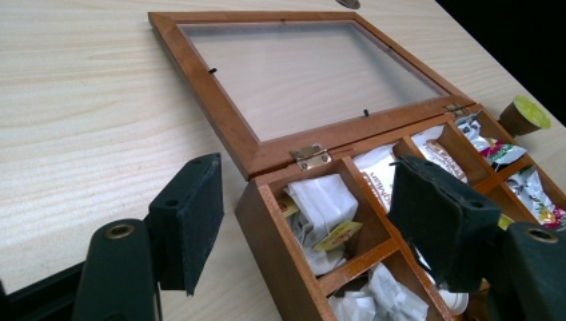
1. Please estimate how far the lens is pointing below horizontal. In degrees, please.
About 52°.
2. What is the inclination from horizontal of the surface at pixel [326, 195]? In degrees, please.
About 13°.
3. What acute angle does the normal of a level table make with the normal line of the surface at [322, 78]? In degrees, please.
About 0°.
